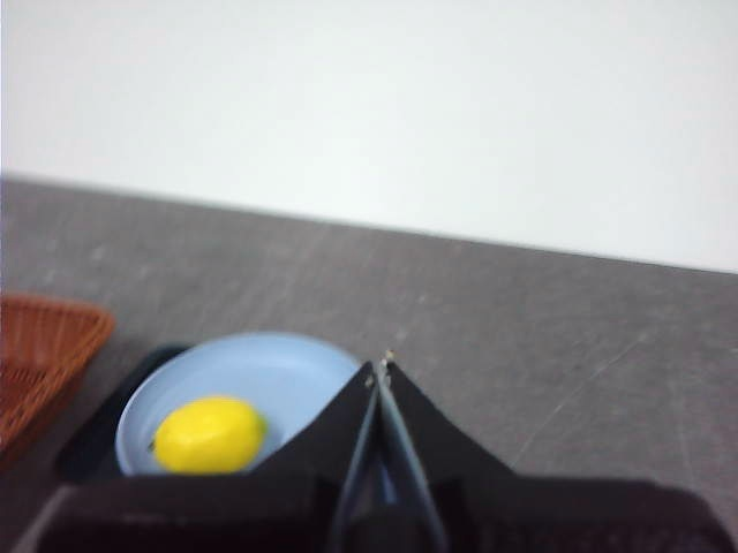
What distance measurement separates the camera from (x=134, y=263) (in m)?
0.666

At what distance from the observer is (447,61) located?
0.693 m

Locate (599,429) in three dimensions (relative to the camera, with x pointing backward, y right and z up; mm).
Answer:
(-469, 198, -139)

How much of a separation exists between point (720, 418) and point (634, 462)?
0.122m

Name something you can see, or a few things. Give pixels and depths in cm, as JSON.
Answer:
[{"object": "lemon", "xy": [209, 433], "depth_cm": 36.0}, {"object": "plate", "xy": [278, 373], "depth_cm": 48.2}]

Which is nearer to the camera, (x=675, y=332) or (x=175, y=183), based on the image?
(x=675, y=332)

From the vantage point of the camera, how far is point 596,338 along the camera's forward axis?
1.957 ft

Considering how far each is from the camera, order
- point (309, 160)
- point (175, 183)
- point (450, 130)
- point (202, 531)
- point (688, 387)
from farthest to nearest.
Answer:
point (175, 183) > point (309, 160) > point (450, 130) > point (688, 387) > point (202, 531)

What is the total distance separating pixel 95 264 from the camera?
0.656 meters

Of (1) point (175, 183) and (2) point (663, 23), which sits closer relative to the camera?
(2) point (663, 23)

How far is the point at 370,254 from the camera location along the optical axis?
737 millimetres

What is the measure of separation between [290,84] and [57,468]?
55.8 centimetres

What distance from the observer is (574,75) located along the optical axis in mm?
675

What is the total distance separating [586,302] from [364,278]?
284 mm

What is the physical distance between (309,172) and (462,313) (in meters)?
0.342

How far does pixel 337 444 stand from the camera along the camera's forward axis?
88 millimetres

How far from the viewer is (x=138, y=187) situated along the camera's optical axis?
858 millimetres

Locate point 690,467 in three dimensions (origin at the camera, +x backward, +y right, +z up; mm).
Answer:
(-438, 262, -162)
